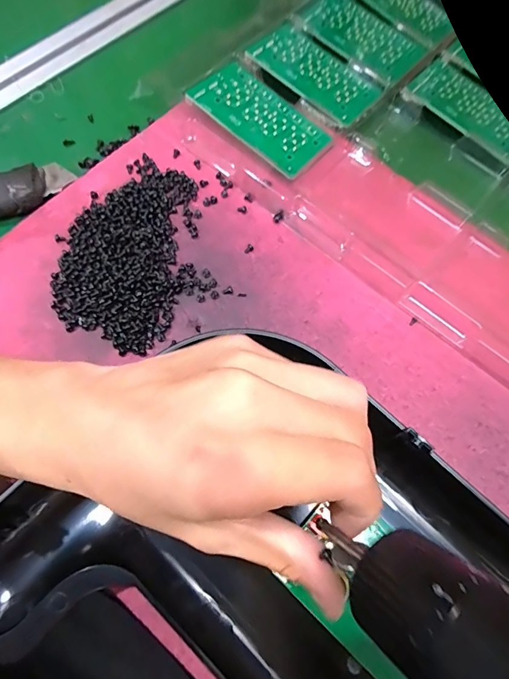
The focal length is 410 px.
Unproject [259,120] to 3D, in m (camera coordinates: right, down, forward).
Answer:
(0.003, -0.167, 0.316)

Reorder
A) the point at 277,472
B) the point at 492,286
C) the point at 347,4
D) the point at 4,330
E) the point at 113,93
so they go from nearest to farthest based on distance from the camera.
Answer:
the point at 277,472 → the point at 4,330 → the point at 492,286 → the point at 113,93 → the point at 347,4

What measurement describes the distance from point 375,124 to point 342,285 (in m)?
0.146

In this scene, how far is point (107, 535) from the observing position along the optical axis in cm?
20.8

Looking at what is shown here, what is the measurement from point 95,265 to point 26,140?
0.141 m

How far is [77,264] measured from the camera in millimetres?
268

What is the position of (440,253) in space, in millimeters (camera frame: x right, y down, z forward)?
(133, -62, 295)

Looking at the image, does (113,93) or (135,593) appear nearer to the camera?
(135,593)

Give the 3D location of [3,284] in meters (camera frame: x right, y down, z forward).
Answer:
(-0.161, -0.035, 0.264)

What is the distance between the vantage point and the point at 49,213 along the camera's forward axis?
28.7 cm

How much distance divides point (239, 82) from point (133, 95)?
0.086 meters

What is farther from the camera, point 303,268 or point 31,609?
point 303,268

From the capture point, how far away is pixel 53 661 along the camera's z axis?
0.329 meters

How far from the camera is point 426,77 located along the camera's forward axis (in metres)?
0.348

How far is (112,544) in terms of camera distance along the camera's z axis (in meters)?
0.207

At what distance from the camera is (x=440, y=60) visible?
0.358 m

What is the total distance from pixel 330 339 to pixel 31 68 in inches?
13.16

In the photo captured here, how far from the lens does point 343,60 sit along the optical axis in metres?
0.349

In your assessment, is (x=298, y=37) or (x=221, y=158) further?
(x=298, y=37)

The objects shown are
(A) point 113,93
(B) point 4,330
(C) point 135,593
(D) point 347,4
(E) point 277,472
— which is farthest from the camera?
(D) point 347,4

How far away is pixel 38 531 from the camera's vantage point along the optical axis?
0.687ft

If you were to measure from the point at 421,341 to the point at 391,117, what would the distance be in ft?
0.628

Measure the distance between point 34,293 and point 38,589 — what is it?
0.547ft
